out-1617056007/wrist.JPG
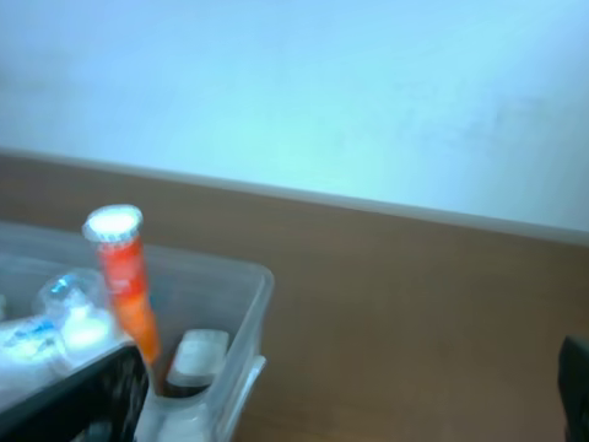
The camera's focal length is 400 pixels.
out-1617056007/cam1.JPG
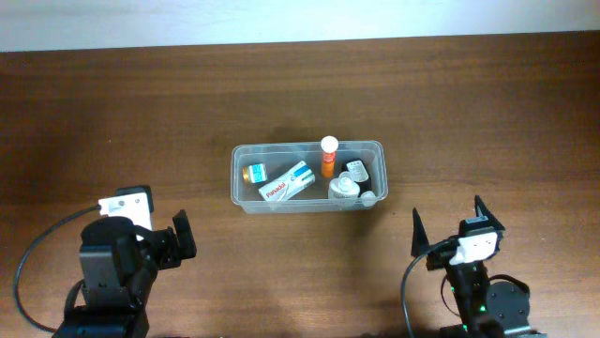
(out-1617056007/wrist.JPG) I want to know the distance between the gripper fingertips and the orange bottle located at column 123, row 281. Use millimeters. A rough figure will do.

249 mm

